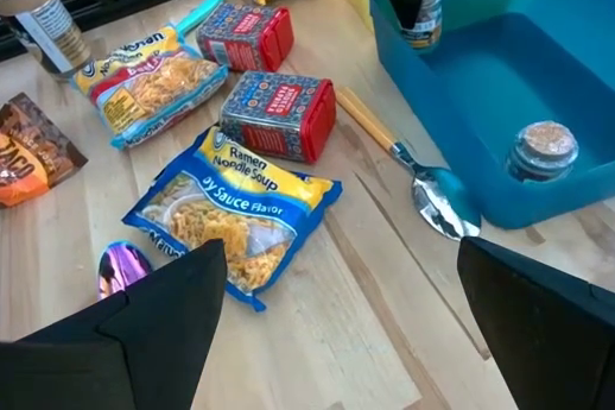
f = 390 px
> Must the end effector translate rightward to align with the jar seen at x=419, y=29?
Yep.
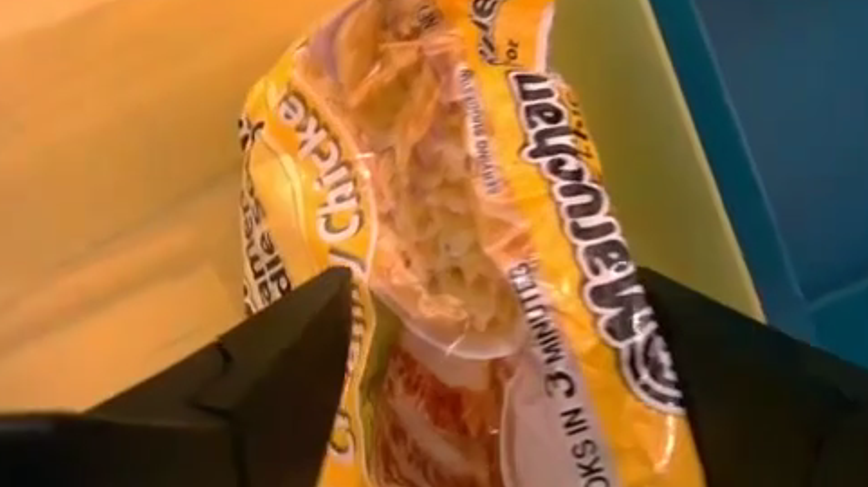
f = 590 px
> Must the end effector translate rightward to align with the yellow bin seen at x=69, y=127?
Nope.
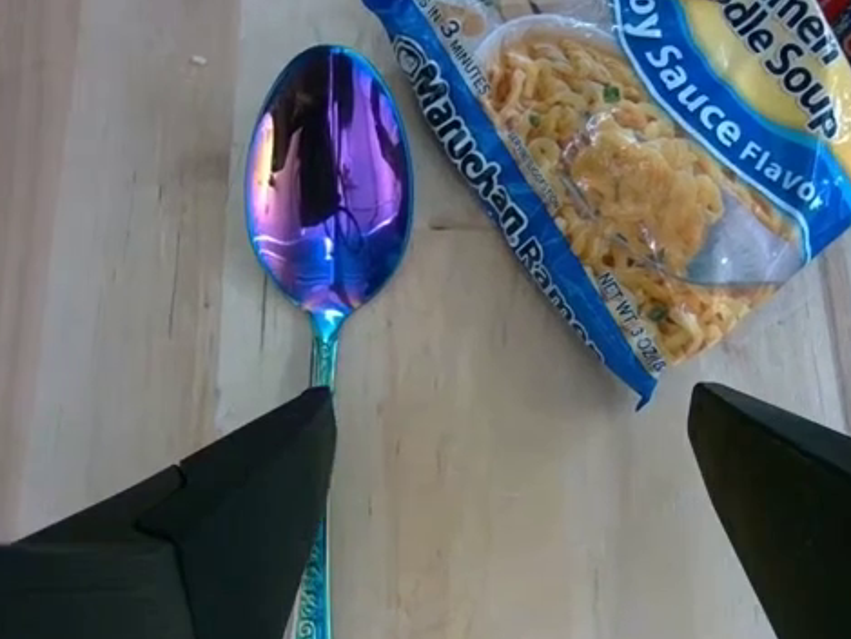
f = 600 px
> Must the end effector translate rightward to align with the ramen noodle packet?
Yep.
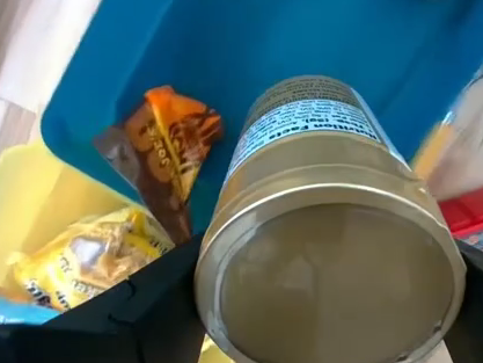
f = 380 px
> Must the end effector translate rightward to align with the orange-brown snack packet seen at x=177, y=142?
Nope.
